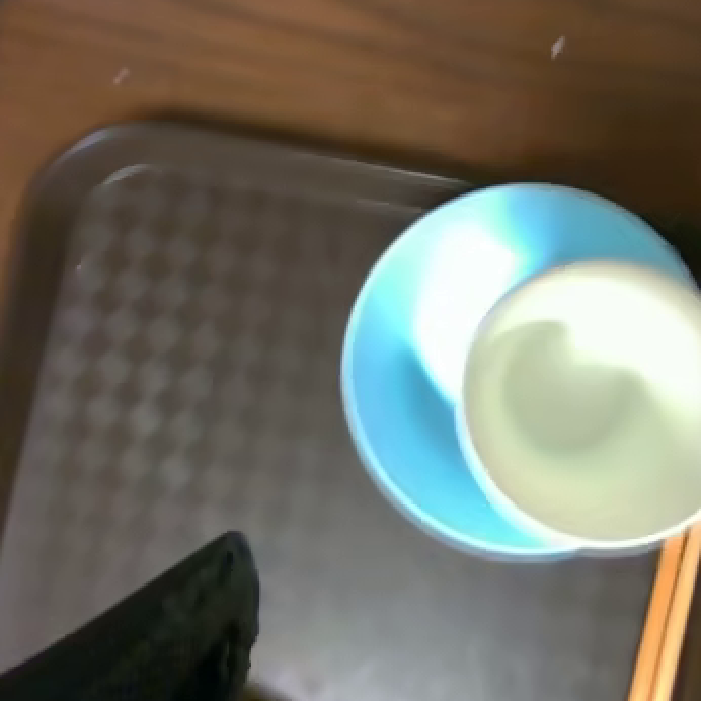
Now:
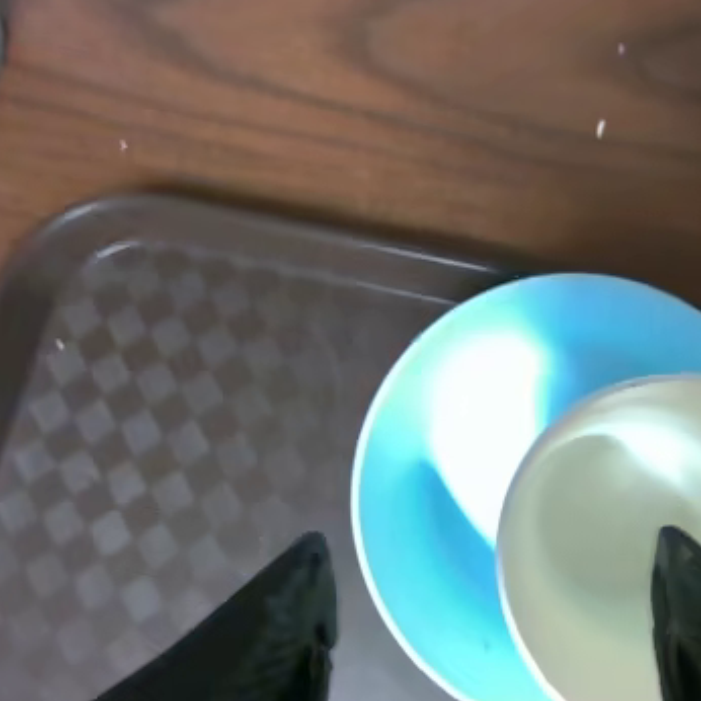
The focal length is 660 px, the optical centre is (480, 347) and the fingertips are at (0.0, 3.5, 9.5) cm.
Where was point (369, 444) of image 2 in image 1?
[356, 333]
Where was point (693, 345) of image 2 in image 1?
[629, 245]
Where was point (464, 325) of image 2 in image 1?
[433, 231]
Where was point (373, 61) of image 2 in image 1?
out of view
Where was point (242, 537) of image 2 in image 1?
[253, 420]
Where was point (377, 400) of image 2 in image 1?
[361, 296]
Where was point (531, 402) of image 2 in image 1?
[492, 295]
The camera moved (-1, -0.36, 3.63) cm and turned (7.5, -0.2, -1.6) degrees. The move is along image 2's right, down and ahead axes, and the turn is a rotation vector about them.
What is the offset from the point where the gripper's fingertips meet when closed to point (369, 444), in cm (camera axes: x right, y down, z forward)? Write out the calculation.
Same point in image 1: (356, 333)
Lens distortion: small
With the camera's turn undone = (356, 333) rotated by (-7.5, 0.2, 1.6) degrees = (357, 416)
Parallax in y = 416 - 444 = -28 px
Pixels from centre = 416 - 347 = 69 px
Depth = (focal length * move down - pixels from centre * move ahead) / parallax = (660 * (-0.36) - 69 * 3.63) / (-28) = (-237.6 - 250.47) / (-28) = -488.07 / (-28) = 17.4 cm
Right of the camera = (x - centre x) * depth / focal length = (369 - 480) * 17.4 / 660 = -2.9 cm
Down from the camera = (y - centre y) * depth / focal length = (444 - 347) * 17.4 / 660 = 2.6 cm
Offset = (right, down, depth) - fingertips = (-2.9, 2.6, 17.4) - (0.0, 3.5, 9.5) = (-2.9, -0.9, 7.9) cm
Would the fingertips close on that exact spot? no
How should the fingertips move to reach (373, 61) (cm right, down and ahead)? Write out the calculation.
Same point in image 1: out of view, so can't triangulate
Depth by eye ≈ 25.5 cm
Right of the camera = (x - centre x) * depth / focal length = (373 - 480) * 25.5 / 660 = -4.1 cm
Down from the camera = (y - centre y) * depth / focal length = (61 - 347) * 25.5 / 660 = -11.1 cm
Offset = (right, down, depth) - fingertips = (-4.1, -11.1, 25.5) - (0.0, 3.5, 9.5) = (-4.1, -14.6, 16.0) cm
Would the fingertips close on that exact spot? no
